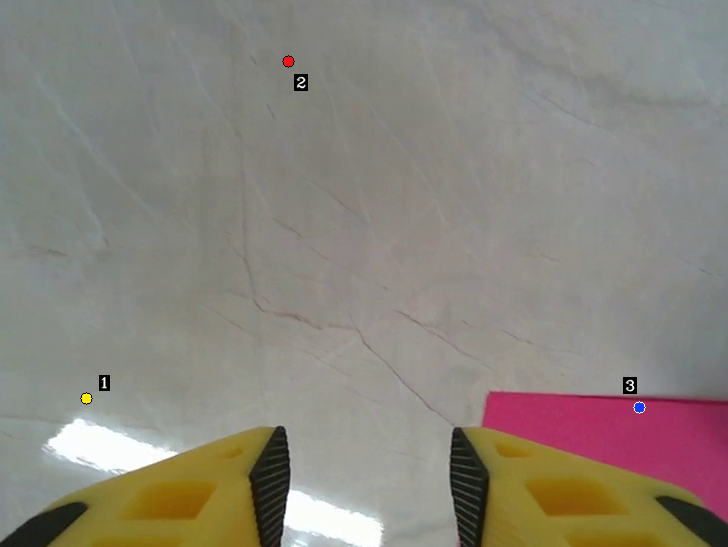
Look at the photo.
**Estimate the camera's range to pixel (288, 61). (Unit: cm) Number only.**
14.5

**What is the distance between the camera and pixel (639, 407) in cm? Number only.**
21.4

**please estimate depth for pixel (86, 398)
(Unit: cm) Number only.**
13.8

